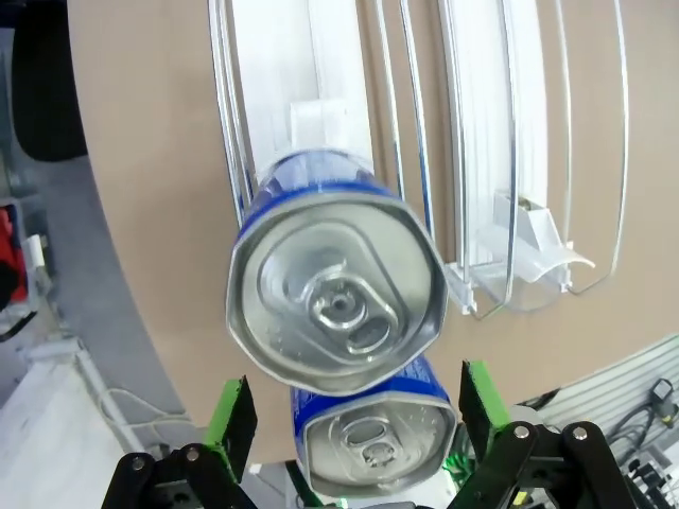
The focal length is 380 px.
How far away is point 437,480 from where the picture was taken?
17.01 inches

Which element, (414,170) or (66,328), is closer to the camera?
(414,170)

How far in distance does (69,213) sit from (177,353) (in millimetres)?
1139

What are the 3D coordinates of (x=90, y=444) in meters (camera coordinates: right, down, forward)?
(-0.993, 0.664, 1.150)

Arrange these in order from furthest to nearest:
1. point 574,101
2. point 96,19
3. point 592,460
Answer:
point 574,101 > point 96,19 > point 592,460

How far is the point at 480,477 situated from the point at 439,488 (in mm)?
424

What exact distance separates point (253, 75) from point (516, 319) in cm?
24.6

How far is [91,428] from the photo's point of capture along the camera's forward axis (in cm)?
118.6

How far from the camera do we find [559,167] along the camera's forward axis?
22.8 cm

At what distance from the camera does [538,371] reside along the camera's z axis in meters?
0.303

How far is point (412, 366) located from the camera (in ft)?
0.364

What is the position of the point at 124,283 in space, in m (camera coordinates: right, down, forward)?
(-0.748, 0.034, 1.145)

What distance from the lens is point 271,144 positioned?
0.195 m

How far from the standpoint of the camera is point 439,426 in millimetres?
111

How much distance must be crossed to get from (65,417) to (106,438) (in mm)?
261

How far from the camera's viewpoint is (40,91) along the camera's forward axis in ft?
1.763

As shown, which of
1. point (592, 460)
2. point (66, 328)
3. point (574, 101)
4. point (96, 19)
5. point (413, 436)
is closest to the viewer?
point (592, 460)

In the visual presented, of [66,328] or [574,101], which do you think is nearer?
[574,101]

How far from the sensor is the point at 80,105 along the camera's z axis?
172 mm

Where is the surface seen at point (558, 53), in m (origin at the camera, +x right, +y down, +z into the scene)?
(0.139, -0.144, 0.196)

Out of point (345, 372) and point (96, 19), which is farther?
point (96, 19)

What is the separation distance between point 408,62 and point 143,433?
1698 mm

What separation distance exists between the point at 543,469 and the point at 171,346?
0.235 m
